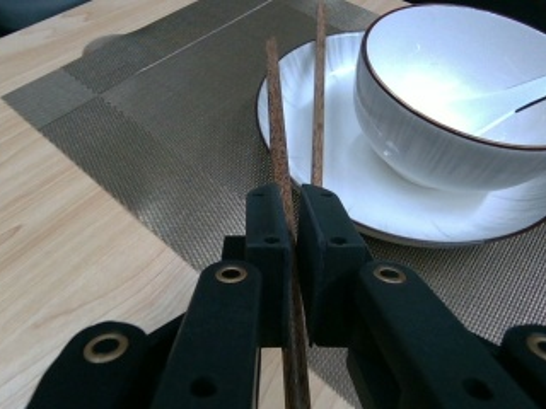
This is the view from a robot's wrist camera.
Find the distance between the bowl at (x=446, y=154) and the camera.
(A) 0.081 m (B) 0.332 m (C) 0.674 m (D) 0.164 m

D

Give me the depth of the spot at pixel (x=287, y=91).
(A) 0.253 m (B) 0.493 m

A

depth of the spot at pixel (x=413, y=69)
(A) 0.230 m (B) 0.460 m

A

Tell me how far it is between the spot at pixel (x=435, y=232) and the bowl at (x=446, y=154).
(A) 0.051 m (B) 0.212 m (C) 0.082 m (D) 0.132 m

A

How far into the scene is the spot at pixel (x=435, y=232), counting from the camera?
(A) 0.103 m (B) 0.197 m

B

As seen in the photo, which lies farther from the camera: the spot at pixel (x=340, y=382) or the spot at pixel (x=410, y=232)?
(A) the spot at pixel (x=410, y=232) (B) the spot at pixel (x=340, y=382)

A

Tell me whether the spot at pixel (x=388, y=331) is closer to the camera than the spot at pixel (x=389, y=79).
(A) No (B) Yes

B

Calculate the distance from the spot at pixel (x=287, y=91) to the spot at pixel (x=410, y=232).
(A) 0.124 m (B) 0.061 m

A

